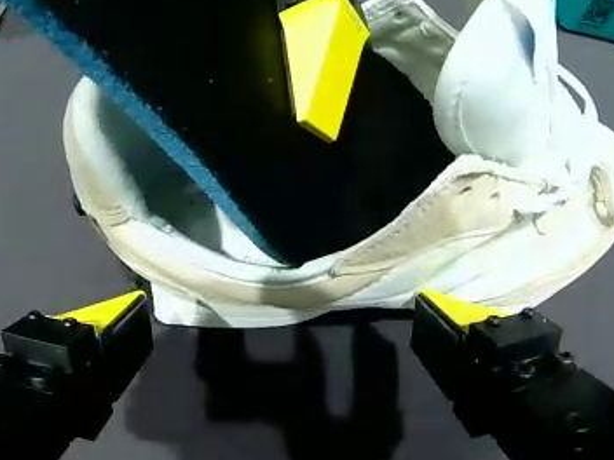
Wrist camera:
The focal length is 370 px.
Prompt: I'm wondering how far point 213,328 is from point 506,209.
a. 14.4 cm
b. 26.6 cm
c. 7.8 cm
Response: a. 14.4 cm

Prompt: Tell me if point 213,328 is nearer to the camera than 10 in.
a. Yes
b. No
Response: a. Yes

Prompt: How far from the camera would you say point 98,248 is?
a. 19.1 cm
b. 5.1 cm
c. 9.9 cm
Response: a. 19.1 cm

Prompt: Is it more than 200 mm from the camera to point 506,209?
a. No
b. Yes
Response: a. No

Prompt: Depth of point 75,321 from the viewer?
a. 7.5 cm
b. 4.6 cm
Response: a. 7.5 cm

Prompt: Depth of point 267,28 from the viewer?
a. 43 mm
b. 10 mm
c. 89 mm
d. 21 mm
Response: c. 89 mm

